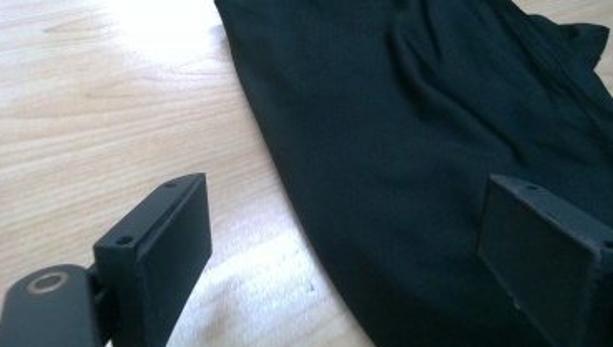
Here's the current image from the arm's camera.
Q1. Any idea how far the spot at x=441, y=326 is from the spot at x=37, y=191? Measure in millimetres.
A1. 154 millimetres

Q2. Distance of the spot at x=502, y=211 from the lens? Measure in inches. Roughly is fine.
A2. 3 inches

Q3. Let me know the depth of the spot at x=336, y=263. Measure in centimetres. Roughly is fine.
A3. 13 centimetres

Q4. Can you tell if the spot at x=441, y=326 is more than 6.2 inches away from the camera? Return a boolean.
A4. False

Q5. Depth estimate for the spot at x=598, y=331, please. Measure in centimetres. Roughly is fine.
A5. 6 centimetres

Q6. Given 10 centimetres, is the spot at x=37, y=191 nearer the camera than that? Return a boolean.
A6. False

